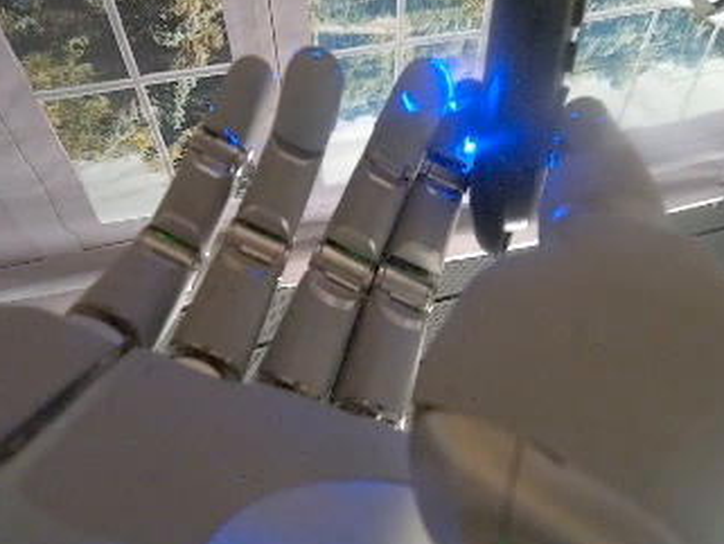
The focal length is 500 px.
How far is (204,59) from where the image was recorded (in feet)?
1.99

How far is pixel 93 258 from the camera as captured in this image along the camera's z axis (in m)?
0.77

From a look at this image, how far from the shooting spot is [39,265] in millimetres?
754

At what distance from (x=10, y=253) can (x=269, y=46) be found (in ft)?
1.55

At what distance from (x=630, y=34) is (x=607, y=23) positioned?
0.05 meters

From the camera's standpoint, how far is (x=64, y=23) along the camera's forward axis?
539mm

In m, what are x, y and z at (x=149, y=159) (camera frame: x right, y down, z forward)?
(-0.285, -0.141, 0.678)

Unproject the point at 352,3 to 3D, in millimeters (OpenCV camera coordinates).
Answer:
(-11, -298, 601)

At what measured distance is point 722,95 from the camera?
88.0cm

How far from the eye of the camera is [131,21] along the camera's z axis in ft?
1.82

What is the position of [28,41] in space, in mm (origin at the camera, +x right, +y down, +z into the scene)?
(-361, -230, 543)

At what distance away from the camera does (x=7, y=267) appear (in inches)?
29.34

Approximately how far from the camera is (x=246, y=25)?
0.59 meters

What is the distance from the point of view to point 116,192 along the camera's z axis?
0.70 meters
